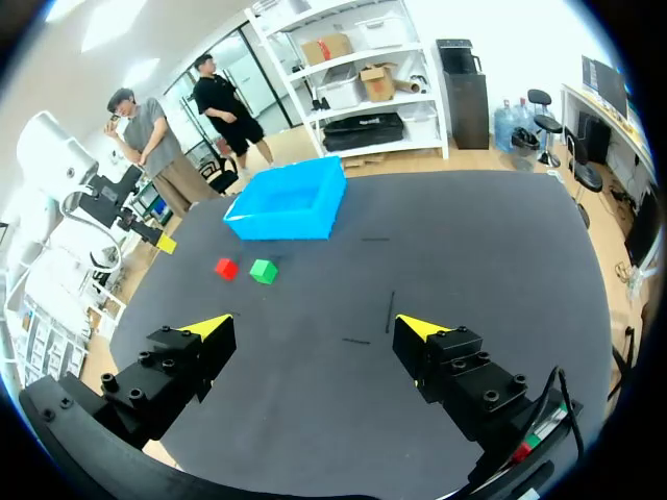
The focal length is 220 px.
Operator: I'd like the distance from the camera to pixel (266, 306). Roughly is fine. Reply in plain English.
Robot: The z-distance from the camera to pixel (266, 306) is 34 centimeters.
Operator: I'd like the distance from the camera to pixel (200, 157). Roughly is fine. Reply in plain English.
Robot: The z-distance from the camera to pixel (200, 157) is 217 centimeters.
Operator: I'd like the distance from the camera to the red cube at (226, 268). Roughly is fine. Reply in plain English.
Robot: The z-distance from the camera to the red cube at (226, 268) is 40 centimeters.
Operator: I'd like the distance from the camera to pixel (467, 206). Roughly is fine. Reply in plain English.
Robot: The z-distance from the camera to pixel (467, 206) is 31 centimeters.
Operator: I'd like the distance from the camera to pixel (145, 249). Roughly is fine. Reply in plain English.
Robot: The z-distance from the camera to pixel (145, 249) is 253 centimeters.
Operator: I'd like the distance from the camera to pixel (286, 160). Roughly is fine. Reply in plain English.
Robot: The z-distance from the camera to pixel (286, 160) is 250 centimeters.
